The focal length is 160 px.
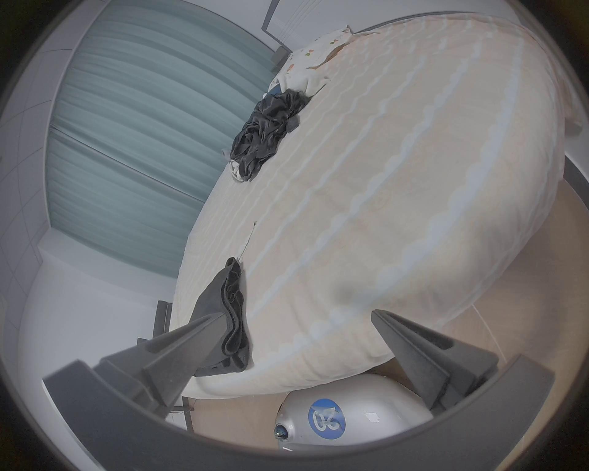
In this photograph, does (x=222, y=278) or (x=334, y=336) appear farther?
(x=222, y=278)

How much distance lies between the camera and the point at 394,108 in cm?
15.3

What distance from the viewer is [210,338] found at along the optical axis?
7.5 centimetres

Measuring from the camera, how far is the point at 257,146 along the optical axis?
43.1cm

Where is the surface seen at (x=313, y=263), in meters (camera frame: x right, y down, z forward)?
(0.021, 0.030, 0.175)

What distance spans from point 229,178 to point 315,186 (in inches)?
31.03

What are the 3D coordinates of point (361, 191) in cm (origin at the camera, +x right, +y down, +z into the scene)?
(7.3, -4.8, 15.9)

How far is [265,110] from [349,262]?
50.3 centimetres

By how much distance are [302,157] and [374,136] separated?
5.78 inches

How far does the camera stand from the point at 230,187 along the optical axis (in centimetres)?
67.8

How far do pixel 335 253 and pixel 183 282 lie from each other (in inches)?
41.31

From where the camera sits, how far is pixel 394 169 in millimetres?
136

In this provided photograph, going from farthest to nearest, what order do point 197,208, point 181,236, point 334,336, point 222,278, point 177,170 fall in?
point 181,236 > point 197,208 > point 177,170 > point 222,278 > point 334,336

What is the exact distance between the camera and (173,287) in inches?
86.76

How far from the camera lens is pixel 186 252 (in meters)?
1.252

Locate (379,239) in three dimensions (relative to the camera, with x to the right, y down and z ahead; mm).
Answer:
(75, 3, 129)

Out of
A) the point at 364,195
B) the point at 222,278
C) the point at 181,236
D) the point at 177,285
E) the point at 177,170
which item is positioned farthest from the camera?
the point at 181,236

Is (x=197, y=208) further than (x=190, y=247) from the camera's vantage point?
Yes

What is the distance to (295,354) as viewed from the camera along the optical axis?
0.152 metres

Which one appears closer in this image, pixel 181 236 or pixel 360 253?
pixel 360 253

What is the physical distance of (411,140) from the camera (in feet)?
0.420

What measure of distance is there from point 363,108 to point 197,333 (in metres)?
0.331

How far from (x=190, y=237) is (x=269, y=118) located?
1398 millimetres
